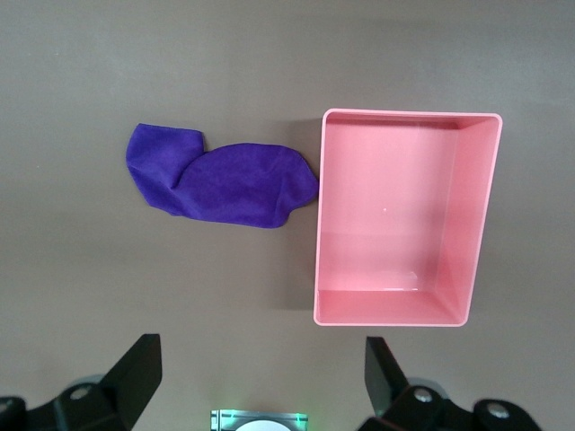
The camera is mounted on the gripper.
[request] In terms of depth, which comes first from the camera: the point at column 322, row 315 or the point at column 245, row 360?
A) the point at column 245, row 360
B) the point at column 322, row 315
[reply] B
[request] Tell me how far into the scene the point at column 143, row 373 sits, measured from the camera.
A) 18 in
B) 10 in
C) 35 in
D) 5 in
[reply] D
[request] the depth at the point at column 183, row 138?
A) 11 in
B) 22 in
C) 6 in
[reply] B
[request] What depth does the camera see the point at column 111, row 298 at?
A) 35 in
B) 17 in
C) 25 in
D) 12 in
[reply] C
[request] How far away from the viewer does the point at column 429, row 351 sit?
A) 46 in
B) 26 in
[reply] B
[request] Distance of the point at column 389, row 276 from camera < 20 in?
A) No
B) Yes
[reply] A
